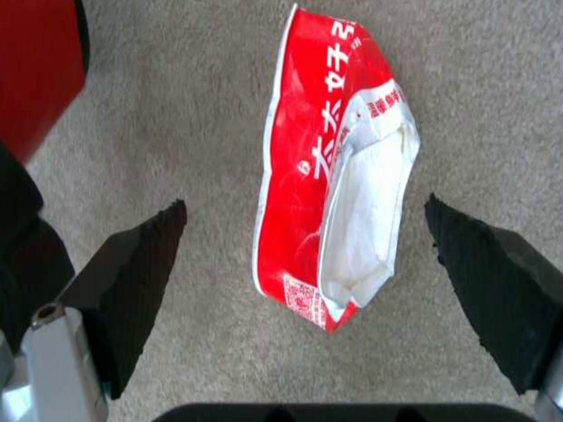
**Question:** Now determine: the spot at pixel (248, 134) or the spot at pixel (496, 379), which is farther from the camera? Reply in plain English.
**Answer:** The spot at pixel (248, 134), by depth.

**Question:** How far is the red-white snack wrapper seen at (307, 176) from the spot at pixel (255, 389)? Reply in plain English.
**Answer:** Just about 6.6 inches.

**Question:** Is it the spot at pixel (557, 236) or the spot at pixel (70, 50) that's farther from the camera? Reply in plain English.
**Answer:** I think the spot at pixel (70, 50).

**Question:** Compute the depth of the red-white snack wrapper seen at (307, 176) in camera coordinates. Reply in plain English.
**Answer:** It's roughly 8.2 inches from the lens.

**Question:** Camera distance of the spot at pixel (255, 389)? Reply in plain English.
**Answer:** Roughly 11.1 inches from the viewpoint.

